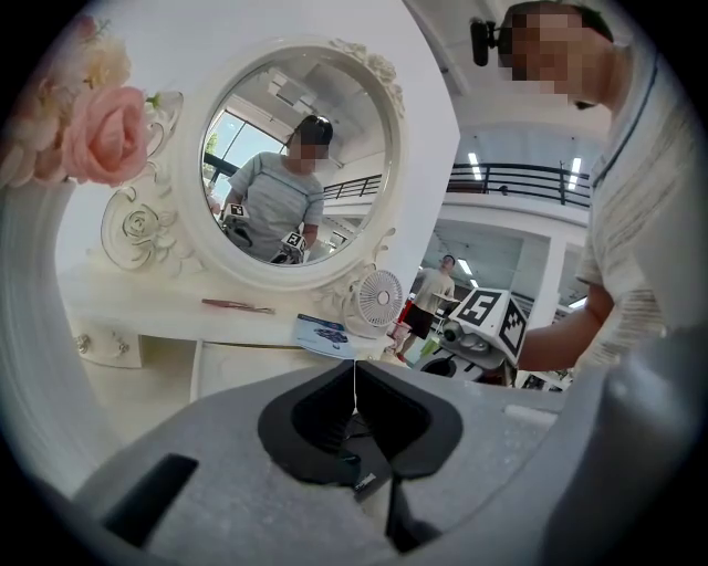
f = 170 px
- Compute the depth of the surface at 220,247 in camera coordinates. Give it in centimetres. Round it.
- 25 cm
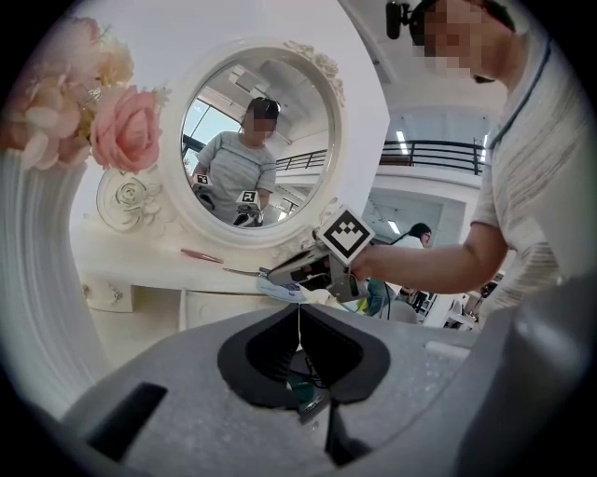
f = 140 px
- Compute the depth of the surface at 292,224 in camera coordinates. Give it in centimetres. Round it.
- 45 cm
